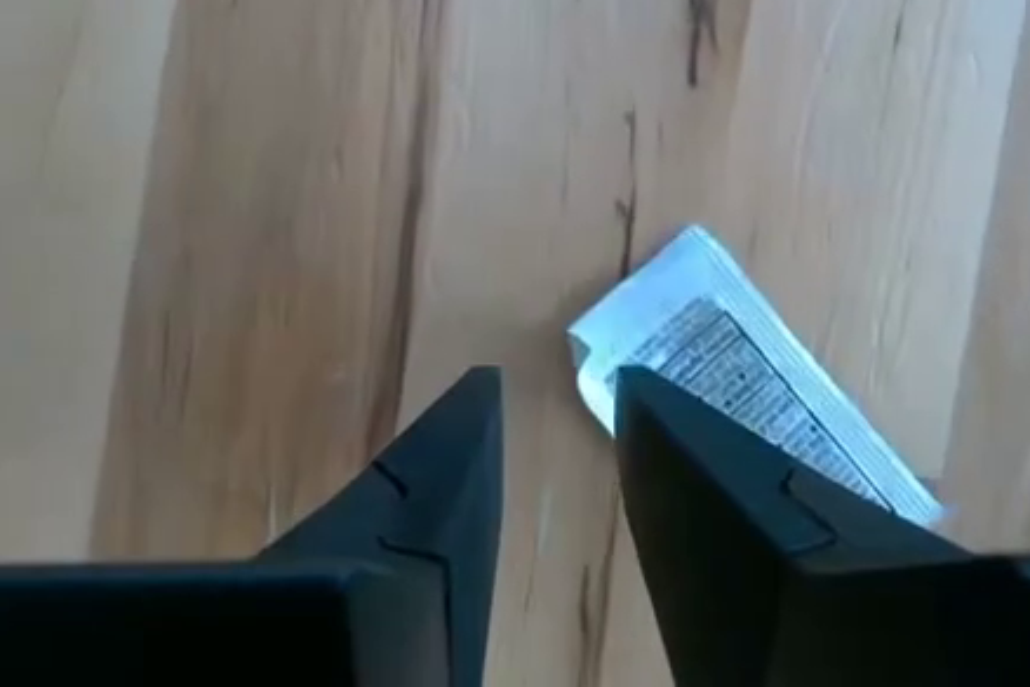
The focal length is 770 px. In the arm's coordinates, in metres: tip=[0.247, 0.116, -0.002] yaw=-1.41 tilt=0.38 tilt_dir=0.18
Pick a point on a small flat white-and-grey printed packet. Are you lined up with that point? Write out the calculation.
Small flat white-and-grey printed packet: pixel (744, 379)
Going straight down, the gripper lands at: (568, 388)
Gap right in the picture ~ 0.026 m
Gap up in the picture ~ 0.002 m
Picture right, in the arm's axes = (cos(yaw), sin(yaw)) = (cos(-1.41), sin(-1.41)) = (0.160, -0.987)
Picture up, in the arm's axes = (-sin(yaw), cos(yaw)) = (0.987, 0.160)
Move = gap right * picture right + gap up * picture up = 0.026 * (0.160, -0.987) + 0.002 * (0.987, 0.160) = (0.006, -0.025) m
New position = tip + move = (0.247, 0.116) + (0.006, -0.025) = (0.253, 0.091) m
Length of the move = sqrt(0.006**2 + (-0.025)**2) = 0.026 m
Lined up (within 0.02 m)? 0.026 >= 0.02, so no
